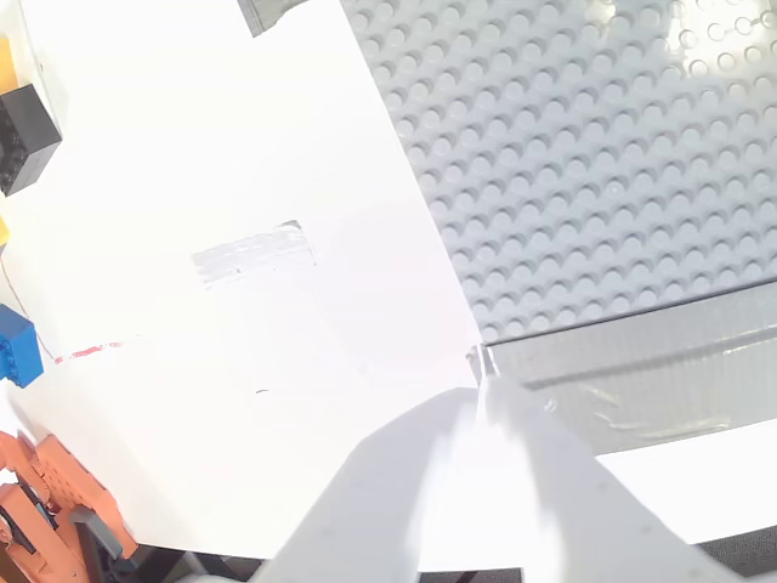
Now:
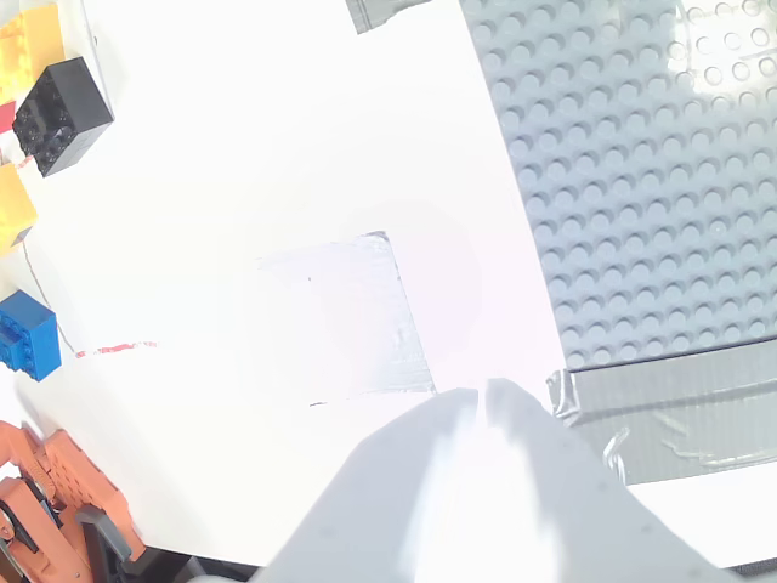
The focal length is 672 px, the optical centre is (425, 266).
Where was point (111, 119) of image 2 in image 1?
[59, 138]
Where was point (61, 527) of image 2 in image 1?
[56, 529]
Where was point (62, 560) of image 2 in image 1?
[58, 560]
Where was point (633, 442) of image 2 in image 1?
[563, 416]
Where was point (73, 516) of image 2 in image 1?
[67, 518]
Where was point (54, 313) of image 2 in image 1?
[32, 323]
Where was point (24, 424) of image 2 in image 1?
[20, 432]
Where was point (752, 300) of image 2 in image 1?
[663, 261]
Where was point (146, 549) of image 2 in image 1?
[138, 546]
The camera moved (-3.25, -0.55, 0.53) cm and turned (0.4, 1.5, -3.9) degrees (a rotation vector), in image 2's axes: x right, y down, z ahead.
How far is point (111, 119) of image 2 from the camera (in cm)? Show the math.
Same point in image 1: (59, 138)
Lens distortion: too large to triangulate
Depth ~ 21.3 cm
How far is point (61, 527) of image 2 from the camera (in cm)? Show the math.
Same point in image 1: (56, 529)
Lens distortion: too large to triangulate
Depth ~ 30.4 cm
